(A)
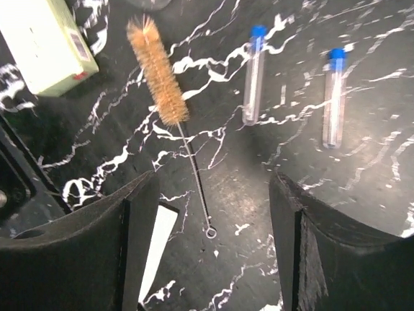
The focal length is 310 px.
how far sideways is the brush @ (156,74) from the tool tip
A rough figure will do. Left 54 mm.
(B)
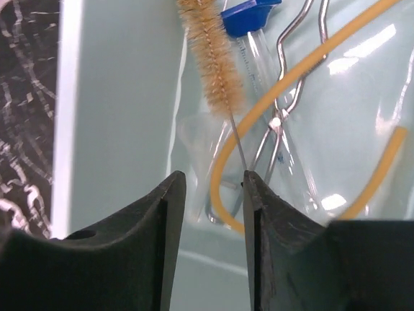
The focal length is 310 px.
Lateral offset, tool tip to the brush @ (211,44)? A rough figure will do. Left 2 mm.
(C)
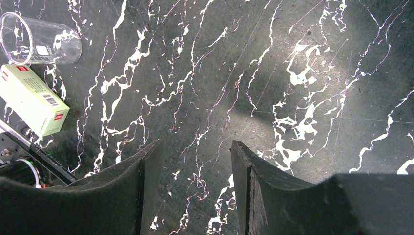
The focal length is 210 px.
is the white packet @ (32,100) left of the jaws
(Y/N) Y.
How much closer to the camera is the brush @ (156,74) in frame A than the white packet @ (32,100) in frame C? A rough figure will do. 41 mm.
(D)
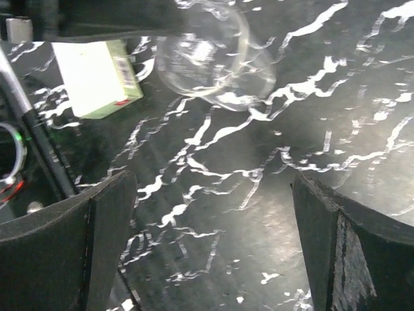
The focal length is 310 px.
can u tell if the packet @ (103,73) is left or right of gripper Left.
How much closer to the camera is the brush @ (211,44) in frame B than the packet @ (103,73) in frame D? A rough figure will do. 88 mm.
